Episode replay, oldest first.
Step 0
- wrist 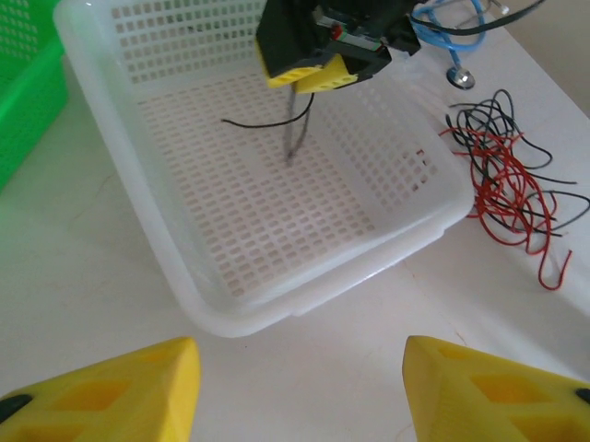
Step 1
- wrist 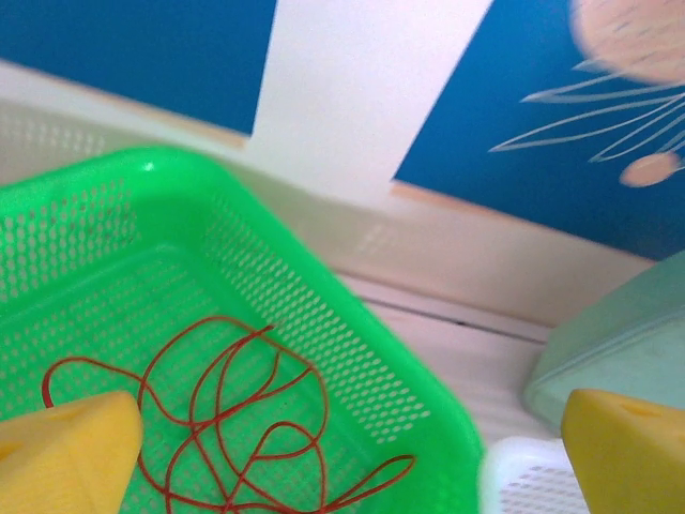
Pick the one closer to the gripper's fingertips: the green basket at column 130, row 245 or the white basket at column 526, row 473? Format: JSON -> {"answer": "white basket"}
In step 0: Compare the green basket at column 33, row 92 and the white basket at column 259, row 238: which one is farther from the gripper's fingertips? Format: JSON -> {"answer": "green basket"}
